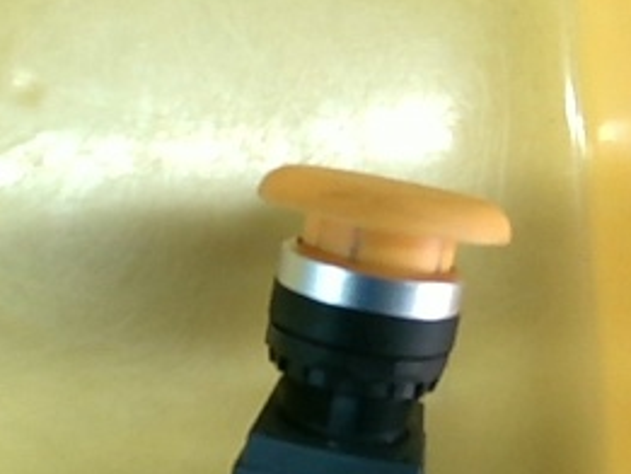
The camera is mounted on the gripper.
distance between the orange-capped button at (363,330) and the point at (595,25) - 3.4 inches
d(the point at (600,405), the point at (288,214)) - 2.9 inches
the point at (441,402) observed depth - 7.4 inches
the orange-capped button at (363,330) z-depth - 5.3 inches
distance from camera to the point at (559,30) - 7.3 inches
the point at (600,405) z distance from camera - 7.4 inches
